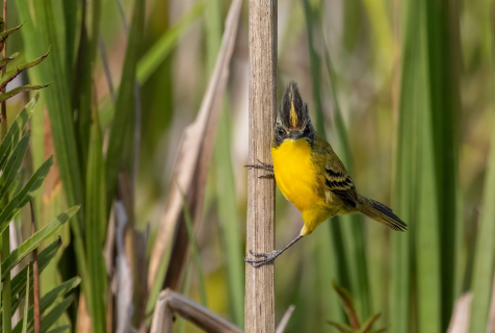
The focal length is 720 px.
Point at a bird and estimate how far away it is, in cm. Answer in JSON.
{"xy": [313, 175], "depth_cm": 41.6}
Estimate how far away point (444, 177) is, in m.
0.42
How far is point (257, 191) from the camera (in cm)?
34.9
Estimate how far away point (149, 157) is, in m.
0.58
